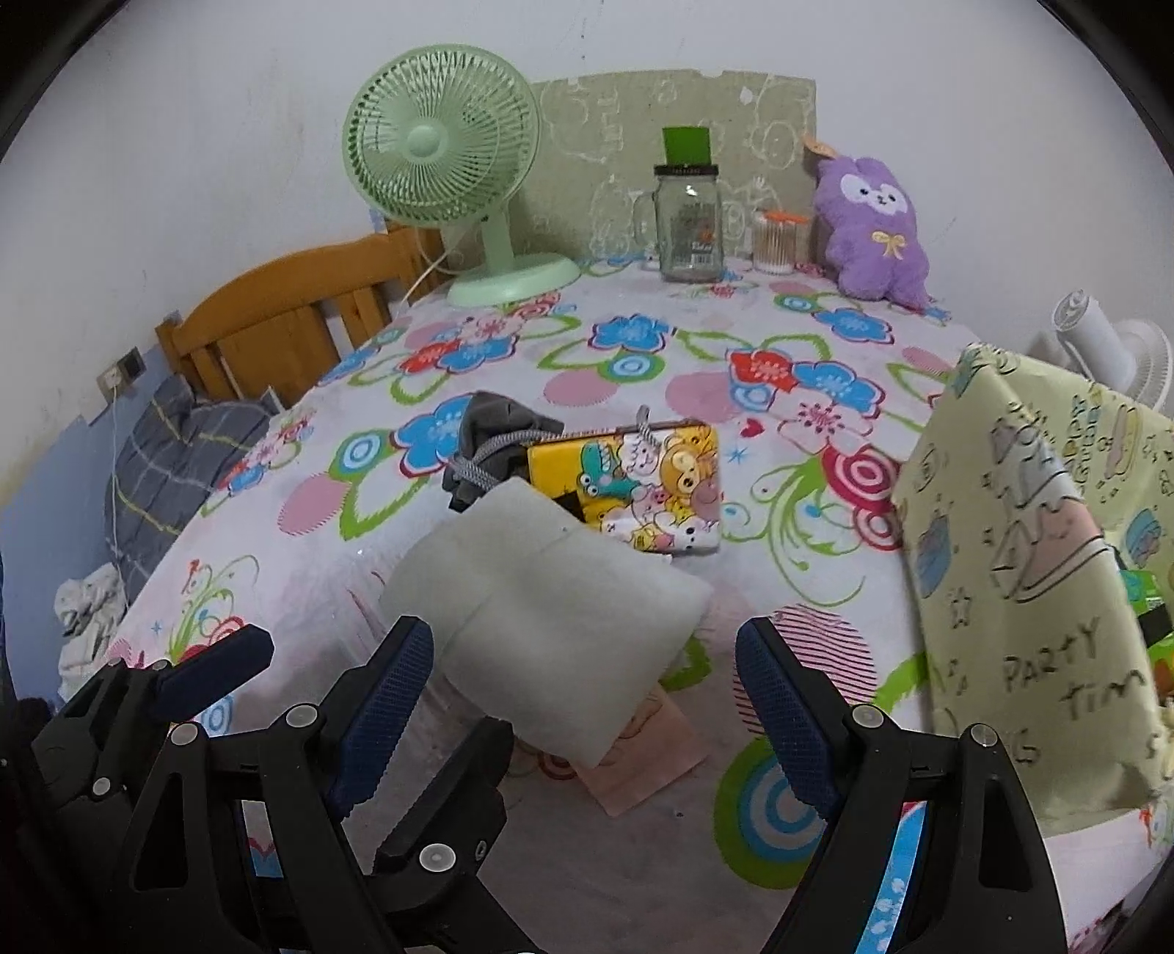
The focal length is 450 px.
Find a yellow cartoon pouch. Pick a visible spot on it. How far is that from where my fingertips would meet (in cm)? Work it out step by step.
Where the fingertips would meet: pixel (587, 627), depth ≈ 12.9 cm
Yellow cartoon pouch: pixel (646, 485), depth ≈ 17.3 cm
Forward = object depth - fingertip depth = 17.3 - 12.9 = 4.4 cm
Right of the fingertips ≈ 2.3 cm
Down from the fingertips ≈ -4.3 cm
Straight-line distance = sqrt(forward^2 + right^2 + down^2) = sqrt(4.4^2 + 2.3^2 + (-4.3)^2) = 6.6 cm
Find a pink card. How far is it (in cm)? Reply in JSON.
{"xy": [658, 746], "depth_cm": 13.4}
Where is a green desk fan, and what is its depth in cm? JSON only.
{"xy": [442, 130], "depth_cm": 30.3}
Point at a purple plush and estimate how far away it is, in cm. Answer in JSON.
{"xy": [874, 246], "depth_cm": 36.4}
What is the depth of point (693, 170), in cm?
36.6
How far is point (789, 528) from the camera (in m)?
0.19
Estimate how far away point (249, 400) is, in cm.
80.1
